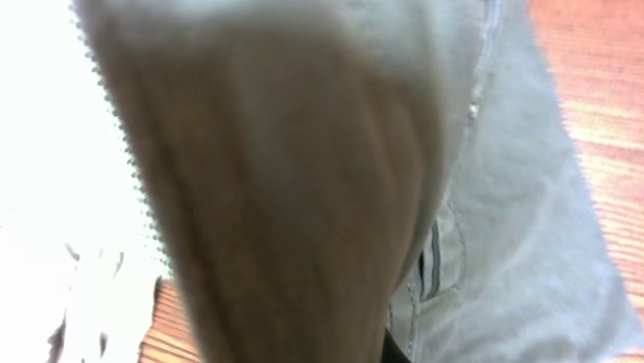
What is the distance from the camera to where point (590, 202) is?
20.8cm

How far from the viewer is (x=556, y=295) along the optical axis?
20.7 centimetres

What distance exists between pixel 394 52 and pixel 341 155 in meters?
0.087

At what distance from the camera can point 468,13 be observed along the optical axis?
232 mm

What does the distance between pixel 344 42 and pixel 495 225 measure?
6.53 inches

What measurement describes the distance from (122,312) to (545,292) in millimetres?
300

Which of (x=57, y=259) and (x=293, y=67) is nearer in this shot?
(x=293, y=67)

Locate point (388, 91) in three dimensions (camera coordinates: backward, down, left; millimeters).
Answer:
(-238, -65, -48)

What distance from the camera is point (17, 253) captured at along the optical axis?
0.908 ft

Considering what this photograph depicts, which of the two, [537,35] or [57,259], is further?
[57,259]

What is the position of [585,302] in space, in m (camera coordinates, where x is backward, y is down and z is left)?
(-0.203, 0.076, -0.165)

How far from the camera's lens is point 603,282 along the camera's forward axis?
0.664ft

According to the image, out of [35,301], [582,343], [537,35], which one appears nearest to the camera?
[582,343]

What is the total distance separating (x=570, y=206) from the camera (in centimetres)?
21.0

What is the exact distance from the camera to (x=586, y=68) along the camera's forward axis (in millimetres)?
215

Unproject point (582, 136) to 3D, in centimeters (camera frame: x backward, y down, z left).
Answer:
(-21.2, -2.9, -17.0)

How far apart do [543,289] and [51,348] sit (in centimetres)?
36.5

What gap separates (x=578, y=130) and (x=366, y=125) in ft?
0.453

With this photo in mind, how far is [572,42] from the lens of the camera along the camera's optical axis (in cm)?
21.9

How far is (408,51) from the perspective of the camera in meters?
0.238

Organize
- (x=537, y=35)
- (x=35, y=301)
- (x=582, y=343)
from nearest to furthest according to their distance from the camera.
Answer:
(x=582, y=343) → (x=537, y=35) → (x=35, y=301)

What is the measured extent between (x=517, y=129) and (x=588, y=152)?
0.147 feet

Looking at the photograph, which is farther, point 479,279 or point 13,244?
point 13,244
